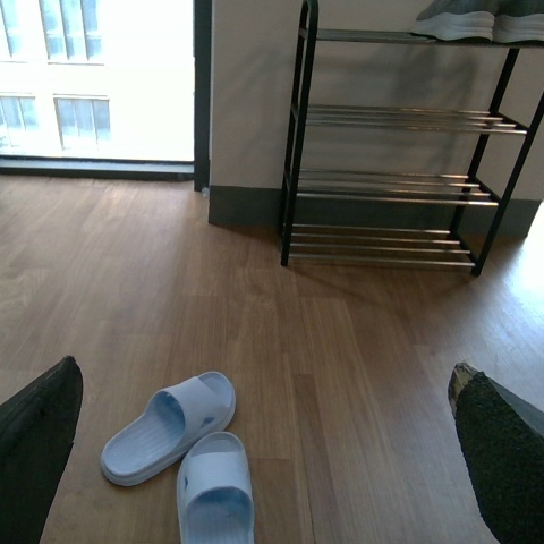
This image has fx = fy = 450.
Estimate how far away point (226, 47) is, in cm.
103.6
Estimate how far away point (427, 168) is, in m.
1.093
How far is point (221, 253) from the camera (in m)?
1.151
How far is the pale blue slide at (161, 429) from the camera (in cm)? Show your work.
True size ≈ 22.5 cm
Edge pixels: (102, 469), (230, 383)
Size in the image = √((230 − 102)² + (469 − 383)²) = 154 px
Depth = focal length × true size / size in the image = 450 × 22.5 / 154 = 65.7 cm
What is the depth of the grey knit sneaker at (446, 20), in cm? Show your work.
True size ≈ 14.2 cm
Edge pixels: (416, 20), (493, 20)
Size in the image = 493 − 416 = 77 px
Depth = focal length × true size / size in the image = 450 × 14.2 / 77 = 83.0 cm
